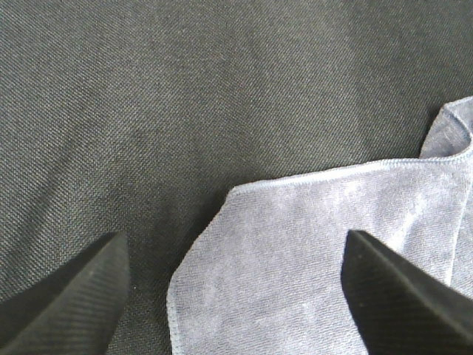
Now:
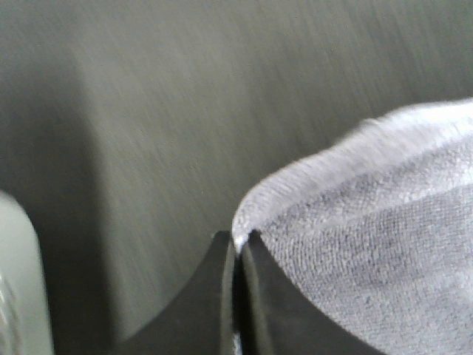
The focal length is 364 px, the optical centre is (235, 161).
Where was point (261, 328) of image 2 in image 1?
on the gripper
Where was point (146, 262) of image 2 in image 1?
out of view
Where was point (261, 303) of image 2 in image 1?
on the gripper
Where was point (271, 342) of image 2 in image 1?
on the gripper
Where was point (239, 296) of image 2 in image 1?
on the gripper
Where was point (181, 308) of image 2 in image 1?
on the gripper
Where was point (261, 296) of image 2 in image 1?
on the gripper
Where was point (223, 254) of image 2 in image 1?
on the gripper
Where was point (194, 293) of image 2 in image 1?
on the gripper
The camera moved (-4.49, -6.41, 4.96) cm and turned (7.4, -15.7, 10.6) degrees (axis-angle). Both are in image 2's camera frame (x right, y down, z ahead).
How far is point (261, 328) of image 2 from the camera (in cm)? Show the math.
In image 1: it moves with the camera, so can't triangulate
Depth by eye ≈ 6.8 cm
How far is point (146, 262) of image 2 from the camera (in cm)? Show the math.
In image 1: out of view, so can't triangulate
Depth by eye ≈ 22.7 cm
